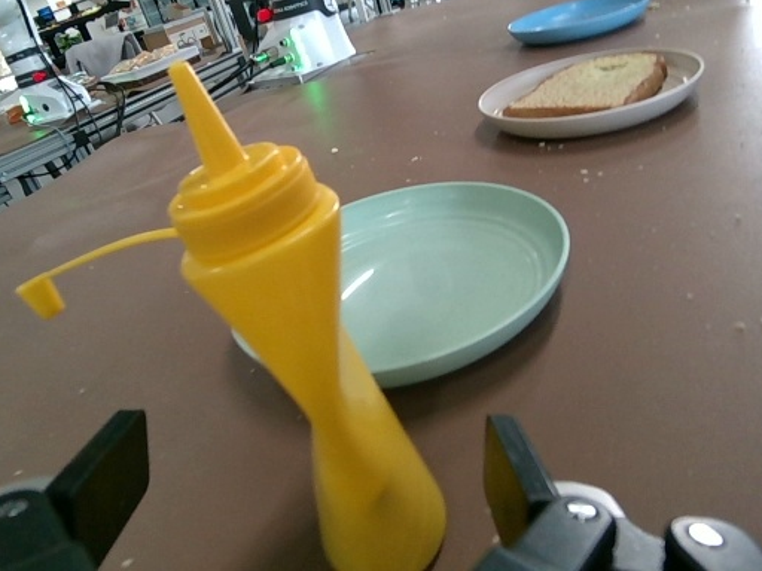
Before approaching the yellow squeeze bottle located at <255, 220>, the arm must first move 0.014 m to the left and 0.062 m up.
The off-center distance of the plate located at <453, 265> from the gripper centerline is 0.069 m to the right.
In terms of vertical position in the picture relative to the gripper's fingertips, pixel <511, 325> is further up.
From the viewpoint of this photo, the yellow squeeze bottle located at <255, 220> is 0.133 m away.
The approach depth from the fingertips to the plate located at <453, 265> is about 0.189 m.
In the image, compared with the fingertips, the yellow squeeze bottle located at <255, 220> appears higher.
